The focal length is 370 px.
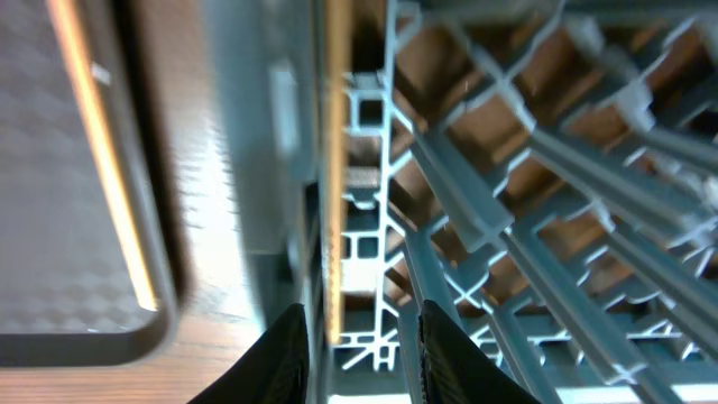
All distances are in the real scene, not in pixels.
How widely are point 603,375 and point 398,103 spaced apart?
127 millimetres

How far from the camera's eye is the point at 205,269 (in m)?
0.201

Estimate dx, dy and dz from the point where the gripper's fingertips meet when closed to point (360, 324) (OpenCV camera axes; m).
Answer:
(0.003, 0.037, 0.115)

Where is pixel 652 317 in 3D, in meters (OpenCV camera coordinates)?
(0.181, 0.071, 0.220)

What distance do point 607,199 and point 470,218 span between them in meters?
0.054

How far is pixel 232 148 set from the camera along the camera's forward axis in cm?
16.9

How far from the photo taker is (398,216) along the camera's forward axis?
0.186 metres

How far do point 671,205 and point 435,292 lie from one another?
0.081 metres

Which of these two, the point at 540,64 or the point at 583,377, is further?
the point at 583,377

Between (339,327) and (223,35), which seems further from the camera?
(339,327)

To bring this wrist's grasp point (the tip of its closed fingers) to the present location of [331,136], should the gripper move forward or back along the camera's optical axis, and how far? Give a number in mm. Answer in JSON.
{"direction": "forward", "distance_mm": 59}

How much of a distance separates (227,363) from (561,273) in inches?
8.03

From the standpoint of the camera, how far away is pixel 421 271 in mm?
158

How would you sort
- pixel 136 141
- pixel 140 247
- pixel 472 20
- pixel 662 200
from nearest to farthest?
1. pixel 662 200
2. pixel 472 20
3. pixel 136 141
4. pixel 140 247

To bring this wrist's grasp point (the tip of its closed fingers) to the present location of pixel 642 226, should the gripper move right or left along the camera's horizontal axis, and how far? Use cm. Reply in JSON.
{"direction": "right", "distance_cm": 8.2}

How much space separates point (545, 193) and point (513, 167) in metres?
0.038

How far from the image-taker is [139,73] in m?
0.154

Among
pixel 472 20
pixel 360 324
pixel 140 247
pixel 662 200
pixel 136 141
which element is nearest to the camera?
pixel 662 200

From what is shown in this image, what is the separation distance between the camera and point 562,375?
0.217 meters

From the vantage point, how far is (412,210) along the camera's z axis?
0.191 m

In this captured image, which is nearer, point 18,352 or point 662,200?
point 662,200

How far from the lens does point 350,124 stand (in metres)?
0.156

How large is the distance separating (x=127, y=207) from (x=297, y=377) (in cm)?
13.9

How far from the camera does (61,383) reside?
23.6 centimetres

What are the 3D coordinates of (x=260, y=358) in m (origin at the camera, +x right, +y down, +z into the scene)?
(-0.017, 0.028, 0.065)

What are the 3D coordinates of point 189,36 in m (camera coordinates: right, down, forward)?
(-0.068, -0.067, 0.147)

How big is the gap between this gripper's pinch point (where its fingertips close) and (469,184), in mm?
54
